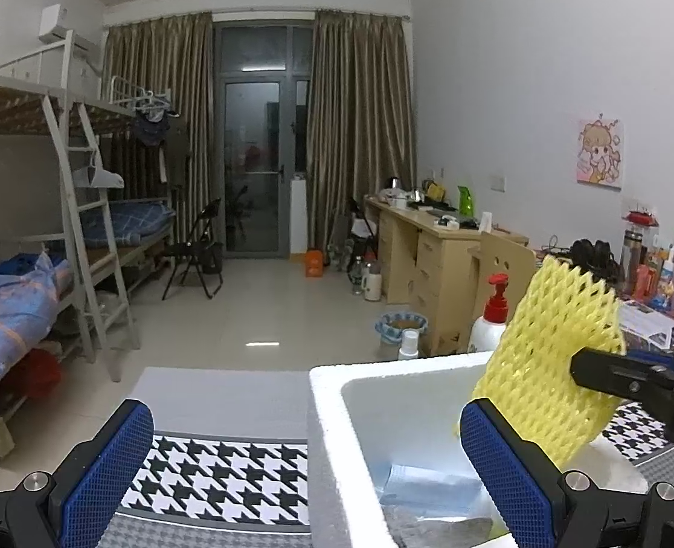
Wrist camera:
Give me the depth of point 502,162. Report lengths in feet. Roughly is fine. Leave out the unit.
7
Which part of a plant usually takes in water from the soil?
The roots
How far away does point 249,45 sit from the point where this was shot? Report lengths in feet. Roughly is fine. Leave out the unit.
11
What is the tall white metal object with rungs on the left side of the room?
It is a ladder attached to a bunk bed.
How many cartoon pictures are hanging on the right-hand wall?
There is one cartoon picture on the wall.
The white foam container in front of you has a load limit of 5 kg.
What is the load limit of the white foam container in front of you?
The load limit of the white foam container is 5 kg.
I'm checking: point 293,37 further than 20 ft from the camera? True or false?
False
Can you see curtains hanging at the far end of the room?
Yes, there are curtains hanging at the far end of the room.
